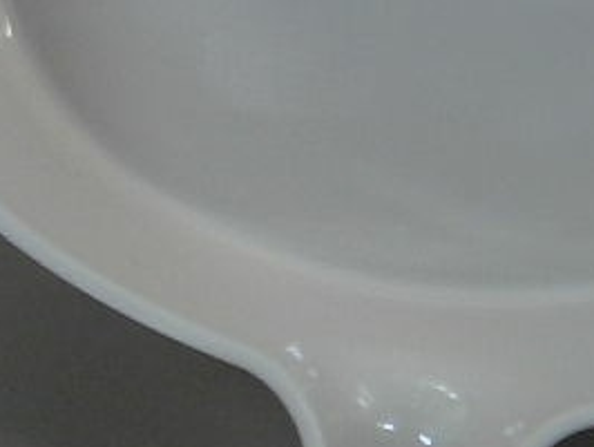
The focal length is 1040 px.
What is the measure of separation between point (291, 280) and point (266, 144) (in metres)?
0.03

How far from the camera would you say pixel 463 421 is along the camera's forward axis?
18.2 centimetres

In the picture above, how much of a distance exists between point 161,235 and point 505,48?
0.08 meters

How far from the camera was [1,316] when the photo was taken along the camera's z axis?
0.709ft

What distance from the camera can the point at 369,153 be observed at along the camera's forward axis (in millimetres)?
214

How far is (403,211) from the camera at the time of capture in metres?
0.21

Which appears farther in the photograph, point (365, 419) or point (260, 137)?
point (260, 137)

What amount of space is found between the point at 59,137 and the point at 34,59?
0.055 ft

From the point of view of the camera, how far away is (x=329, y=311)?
0.21 meters

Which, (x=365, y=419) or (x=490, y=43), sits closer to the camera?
(x=365, y=419)

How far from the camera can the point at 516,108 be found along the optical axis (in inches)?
8.36

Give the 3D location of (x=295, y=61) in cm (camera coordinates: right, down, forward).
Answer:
(0.0, -3.3, 21.3)

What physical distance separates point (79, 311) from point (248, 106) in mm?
55

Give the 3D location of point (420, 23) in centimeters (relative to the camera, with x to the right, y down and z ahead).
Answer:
(2.5, -4.0, 21.3)

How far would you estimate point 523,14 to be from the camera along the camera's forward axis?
0.21 meters

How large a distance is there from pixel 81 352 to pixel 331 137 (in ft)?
0.22

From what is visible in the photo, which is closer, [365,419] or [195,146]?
[365,419]

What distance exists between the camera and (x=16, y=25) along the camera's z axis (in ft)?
0.70

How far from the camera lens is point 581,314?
0.21 m

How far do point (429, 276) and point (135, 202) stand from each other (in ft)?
0.20

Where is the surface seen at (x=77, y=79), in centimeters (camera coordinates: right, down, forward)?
(-4.5, -2.9, 21.4)
